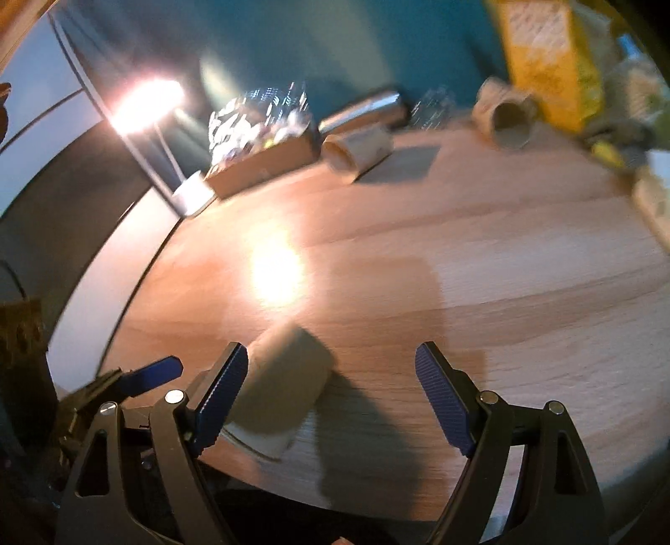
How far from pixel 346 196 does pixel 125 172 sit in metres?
0.549

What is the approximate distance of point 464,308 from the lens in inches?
6.46

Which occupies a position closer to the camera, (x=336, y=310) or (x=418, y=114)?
(x=336, y=310)

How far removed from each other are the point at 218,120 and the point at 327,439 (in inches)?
22.90

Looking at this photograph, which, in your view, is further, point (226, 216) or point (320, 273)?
point (226, 216)

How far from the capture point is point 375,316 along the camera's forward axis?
193mm

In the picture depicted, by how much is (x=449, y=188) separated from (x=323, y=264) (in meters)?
0.158

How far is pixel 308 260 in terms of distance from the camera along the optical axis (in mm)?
267

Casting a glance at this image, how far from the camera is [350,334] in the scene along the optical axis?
0.631 feet

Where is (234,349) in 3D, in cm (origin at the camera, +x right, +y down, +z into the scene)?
(-4.2, 3.2, 10.3)

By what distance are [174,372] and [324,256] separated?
17.7 cm

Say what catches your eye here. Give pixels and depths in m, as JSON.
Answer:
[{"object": "lamp", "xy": [144, 105], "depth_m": 0.340}]

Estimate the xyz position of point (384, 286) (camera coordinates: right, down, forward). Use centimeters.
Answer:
(4.3, 0.9, 20.7)

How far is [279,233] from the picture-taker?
32.7 centimetres

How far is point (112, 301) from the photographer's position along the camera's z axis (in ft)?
1.313

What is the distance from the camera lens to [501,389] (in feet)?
0.391

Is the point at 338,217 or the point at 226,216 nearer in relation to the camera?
the point at 338,217

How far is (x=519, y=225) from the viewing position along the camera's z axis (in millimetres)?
179
